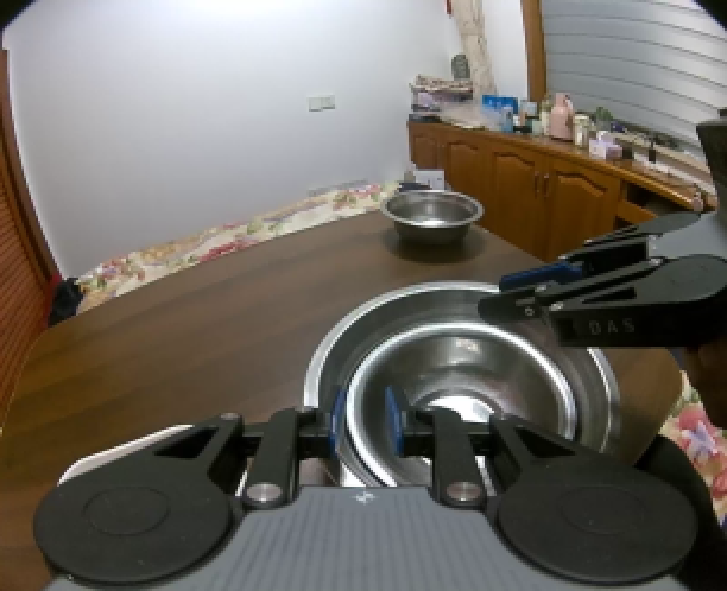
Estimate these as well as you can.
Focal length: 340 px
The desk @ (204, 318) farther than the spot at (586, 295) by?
19.5 cm.
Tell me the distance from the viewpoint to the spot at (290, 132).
176.9 cm.
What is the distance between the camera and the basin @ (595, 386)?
14.5 cm.
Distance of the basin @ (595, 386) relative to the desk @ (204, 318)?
33.4 cm.
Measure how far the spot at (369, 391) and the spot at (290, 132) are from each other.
200.1 cm.
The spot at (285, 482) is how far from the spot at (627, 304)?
12.0 cm.
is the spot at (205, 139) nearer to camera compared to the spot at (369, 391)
No.
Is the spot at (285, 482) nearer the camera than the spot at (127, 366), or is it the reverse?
The spot at (285, 482).
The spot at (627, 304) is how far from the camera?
9.4 cm.
